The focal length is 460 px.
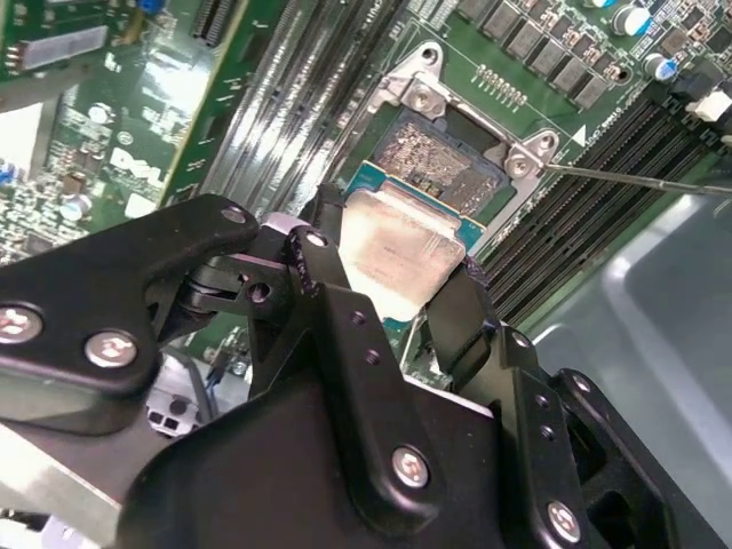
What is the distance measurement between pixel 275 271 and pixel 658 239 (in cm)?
16.9

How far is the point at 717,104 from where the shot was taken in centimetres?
14.7

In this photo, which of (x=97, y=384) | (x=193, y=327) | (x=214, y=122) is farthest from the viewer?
(x=214, y=122)

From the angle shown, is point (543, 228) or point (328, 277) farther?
point (543, 228)

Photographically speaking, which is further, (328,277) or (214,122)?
(214,122)

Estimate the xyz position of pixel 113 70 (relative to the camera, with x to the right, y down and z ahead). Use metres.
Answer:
(-0.090, -0.073, 0.162)

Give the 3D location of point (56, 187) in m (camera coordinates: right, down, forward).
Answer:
(-0.129, -0.036, 0.189)

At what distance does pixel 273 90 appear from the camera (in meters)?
0.163

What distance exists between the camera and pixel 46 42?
107 millimetres

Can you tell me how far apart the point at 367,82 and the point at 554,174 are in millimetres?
82

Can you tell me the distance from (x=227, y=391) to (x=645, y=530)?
24.3 cm

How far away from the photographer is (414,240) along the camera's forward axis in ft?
0.465

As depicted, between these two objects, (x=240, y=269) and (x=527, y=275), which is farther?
(x=527, y=275)

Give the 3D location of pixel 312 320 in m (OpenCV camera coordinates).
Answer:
(-0.010, 0.009, 0.087)

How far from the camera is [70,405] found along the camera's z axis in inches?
2.17

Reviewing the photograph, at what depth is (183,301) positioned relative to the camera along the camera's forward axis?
0.096 meters

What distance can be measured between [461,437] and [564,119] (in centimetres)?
13.5

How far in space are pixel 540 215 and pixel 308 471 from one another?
0.161 meters

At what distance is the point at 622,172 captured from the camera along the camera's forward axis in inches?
7.01

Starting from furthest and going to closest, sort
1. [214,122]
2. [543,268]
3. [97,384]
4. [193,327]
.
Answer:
[543,268] → [214,122] → [193,327] → [97,384]

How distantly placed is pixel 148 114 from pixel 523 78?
139 mm

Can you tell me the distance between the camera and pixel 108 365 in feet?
0.190

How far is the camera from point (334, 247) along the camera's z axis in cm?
11.4
